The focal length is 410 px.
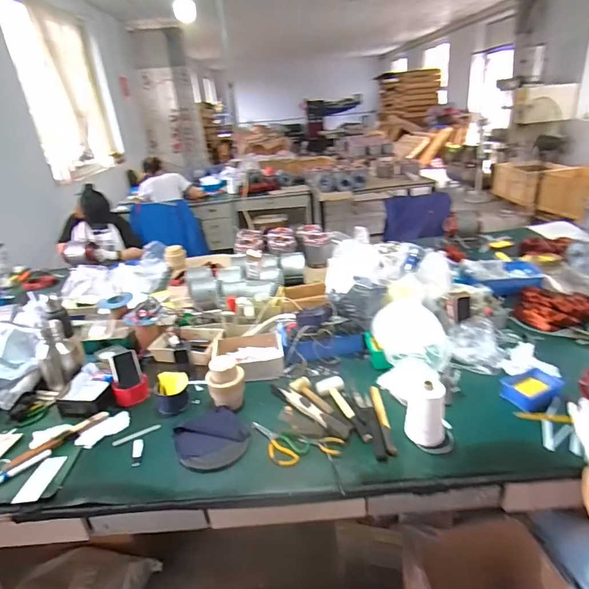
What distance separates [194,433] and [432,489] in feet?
2.137

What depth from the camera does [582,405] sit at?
107.6cm

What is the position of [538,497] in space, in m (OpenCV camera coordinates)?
(0.704, 0.586, 1.183)

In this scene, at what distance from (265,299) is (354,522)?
88.6 centimetres

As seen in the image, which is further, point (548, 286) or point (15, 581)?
point (548, 286)

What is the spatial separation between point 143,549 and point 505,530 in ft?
4.123

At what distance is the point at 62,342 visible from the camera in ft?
4.579

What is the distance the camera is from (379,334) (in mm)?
1447

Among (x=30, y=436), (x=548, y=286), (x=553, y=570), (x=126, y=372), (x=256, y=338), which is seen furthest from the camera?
(x=548, y=286)

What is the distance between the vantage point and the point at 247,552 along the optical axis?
1.634 m

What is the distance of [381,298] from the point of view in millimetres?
1551

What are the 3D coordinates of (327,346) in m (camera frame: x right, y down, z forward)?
(0.119, 0.189, 1.483)

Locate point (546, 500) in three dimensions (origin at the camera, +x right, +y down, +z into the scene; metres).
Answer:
(0.717, 0.586, 1.168)

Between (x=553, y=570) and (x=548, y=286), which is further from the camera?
(x=548, y=286)

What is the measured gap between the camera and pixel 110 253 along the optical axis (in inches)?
102.91

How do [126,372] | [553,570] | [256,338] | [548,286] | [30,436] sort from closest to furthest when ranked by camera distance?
[553,570]
[30,436]
[126,372]
[256,338]
[548,286]

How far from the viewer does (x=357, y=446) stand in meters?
1.094

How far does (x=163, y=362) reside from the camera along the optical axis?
1.595m

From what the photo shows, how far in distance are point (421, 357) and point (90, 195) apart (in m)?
2.164

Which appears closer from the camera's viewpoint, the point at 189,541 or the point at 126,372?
the point at 126,372

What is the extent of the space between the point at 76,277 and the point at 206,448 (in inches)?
56.18

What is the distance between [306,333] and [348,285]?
0.263 meters

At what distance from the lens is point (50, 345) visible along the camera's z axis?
137.4cm
